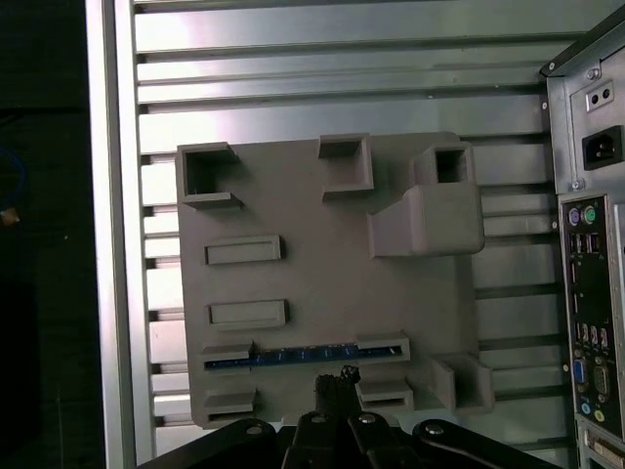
[request] 0.6m — is the grey tray at (322, 283) closer than that to the camera?
[1] Yes
[2] No
[reply] [1] Yes
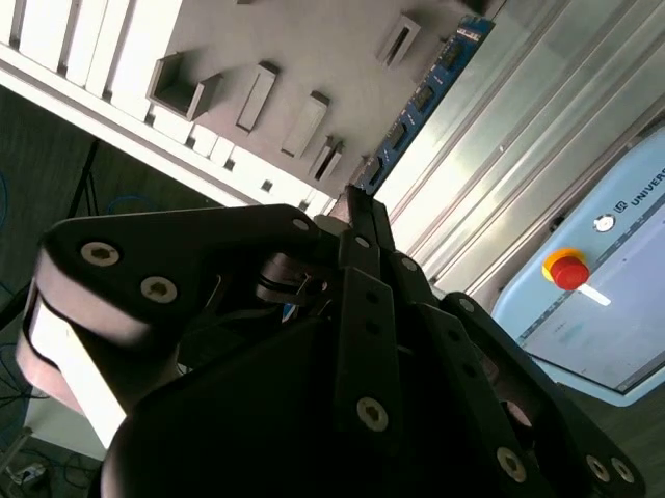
[request] 0.27m — is the red stop button at (569, 270) closer than that to the camera?
[1] Yes
[2] No
[reply] [2] No
